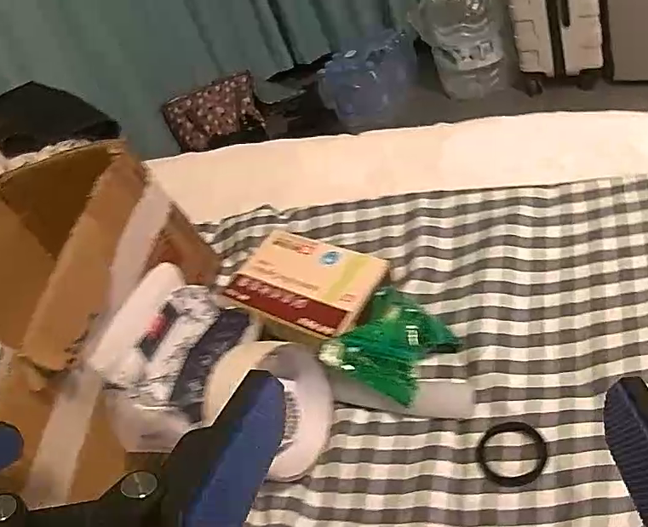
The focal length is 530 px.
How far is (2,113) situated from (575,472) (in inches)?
33.90

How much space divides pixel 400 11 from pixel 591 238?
186.5 cm

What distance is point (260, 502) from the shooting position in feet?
0.97

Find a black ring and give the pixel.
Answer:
[513, 454]

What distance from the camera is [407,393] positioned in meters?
0.28

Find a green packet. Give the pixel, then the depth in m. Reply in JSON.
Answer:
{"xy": [388, 343], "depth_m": 0.291}

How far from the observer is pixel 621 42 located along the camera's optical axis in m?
1.28

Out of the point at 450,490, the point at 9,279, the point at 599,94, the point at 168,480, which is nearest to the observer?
the point at 168,480

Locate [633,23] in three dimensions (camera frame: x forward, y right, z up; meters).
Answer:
(1.215, 0.866, 0.709)

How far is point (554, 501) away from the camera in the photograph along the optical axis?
8.84 inches

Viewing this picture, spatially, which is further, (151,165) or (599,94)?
(599,94)

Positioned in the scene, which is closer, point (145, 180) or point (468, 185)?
point (145, 180)

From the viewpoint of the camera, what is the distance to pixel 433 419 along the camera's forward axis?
28.8cm

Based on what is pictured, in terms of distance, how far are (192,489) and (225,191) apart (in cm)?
46.8

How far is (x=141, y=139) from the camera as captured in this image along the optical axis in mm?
1715

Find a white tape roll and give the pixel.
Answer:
(303,411)

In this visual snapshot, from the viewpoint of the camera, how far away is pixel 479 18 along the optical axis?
1.45 meters

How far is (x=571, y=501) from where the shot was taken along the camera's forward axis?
0.22 meters

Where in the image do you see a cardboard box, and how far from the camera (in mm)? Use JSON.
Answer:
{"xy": [39, 256], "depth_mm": 489}

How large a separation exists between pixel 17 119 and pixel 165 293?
1.842 ft

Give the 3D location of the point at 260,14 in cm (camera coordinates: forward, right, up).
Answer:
(207.3, -31.7, 105.1)
